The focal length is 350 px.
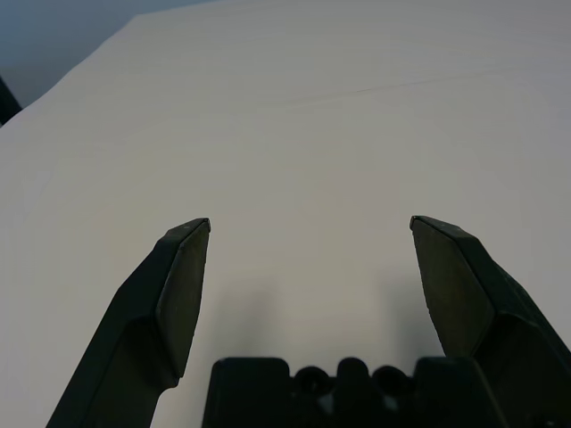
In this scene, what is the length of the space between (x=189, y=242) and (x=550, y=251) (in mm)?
157

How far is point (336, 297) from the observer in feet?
0.506

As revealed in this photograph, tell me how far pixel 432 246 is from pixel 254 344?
82 millimetres

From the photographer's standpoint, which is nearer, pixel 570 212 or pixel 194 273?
pixel 194 273

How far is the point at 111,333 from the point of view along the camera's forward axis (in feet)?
0.229

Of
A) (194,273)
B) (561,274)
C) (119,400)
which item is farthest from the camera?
(561,274)

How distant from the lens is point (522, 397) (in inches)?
2.85

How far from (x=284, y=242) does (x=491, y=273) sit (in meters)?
0.112

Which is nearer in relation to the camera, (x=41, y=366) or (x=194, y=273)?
(x=194, y=273)

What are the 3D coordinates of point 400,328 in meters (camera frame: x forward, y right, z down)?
(0.140, 0.045, 0.045)

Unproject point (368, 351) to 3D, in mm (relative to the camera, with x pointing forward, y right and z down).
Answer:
(135, 32, 52)

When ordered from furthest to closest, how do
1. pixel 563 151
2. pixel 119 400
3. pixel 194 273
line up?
pixel 563 151 > pixel 194 273 > pixel 119 400

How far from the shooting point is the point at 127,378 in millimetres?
69

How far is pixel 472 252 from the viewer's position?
91 mm

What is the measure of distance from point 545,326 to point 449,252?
3.1 cm

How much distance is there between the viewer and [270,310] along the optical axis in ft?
0.510

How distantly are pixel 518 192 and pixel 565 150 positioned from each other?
0.054 m

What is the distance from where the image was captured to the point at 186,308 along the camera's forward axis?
0.092 m

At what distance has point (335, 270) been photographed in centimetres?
16.5

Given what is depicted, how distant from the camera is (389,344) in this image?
0.445 feet

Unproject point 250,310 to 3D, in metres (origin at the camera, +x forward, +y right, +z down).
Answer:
(0.158, -0.016, 0.042)

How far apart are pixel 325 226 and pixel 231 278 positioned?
0.183 ft
